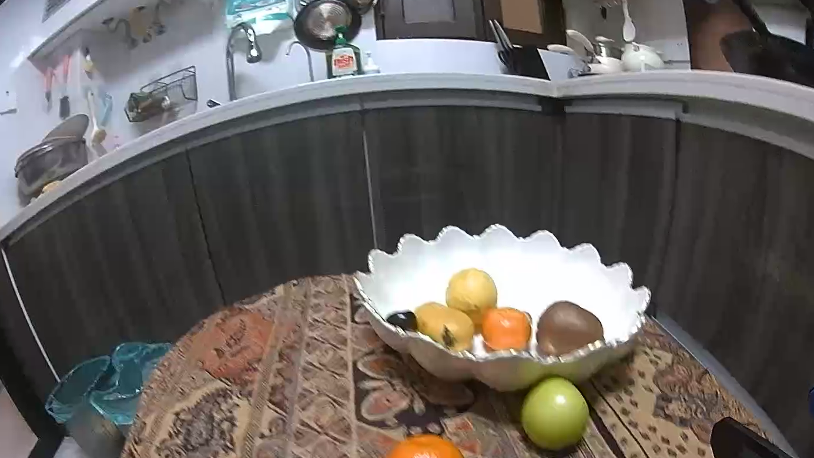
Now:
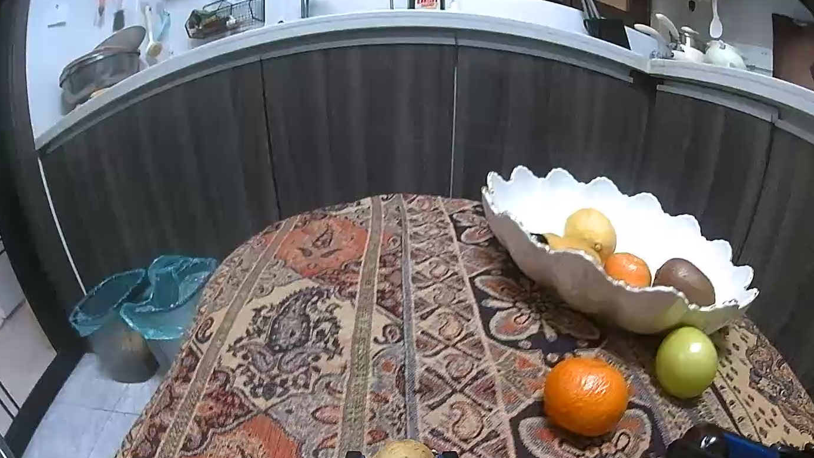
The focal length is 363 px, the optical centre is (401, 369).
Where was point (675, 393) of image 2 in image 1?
[545, 445]
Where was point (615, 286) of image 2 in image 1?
[463, 358]
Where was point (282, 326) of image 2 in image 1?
[194, 427]
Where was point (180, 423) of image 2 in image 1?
out of view
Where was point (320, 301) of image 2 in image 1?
[224, 401]
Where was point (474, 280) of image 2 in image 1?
[357, 362]
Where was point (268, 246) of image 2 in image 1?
[191, 348]
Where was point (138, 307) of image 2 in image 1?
[106, 394]
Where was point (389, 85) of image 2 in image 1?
[304, 161]
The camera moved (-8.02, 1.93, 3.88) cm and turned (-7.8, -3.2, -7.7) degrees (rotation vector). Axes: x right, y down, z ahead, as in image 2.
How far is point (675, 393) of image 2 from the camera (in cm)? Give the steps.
In image 1: (545, 445)
Lens distortion: too large to triangulate
Depth ≈ 19.1 cm
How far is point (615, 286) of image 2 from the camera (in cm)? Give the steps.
In image 1: (463, 358)
Lens distortion: too large to triangulate
Depth ≈ 19.6 cm
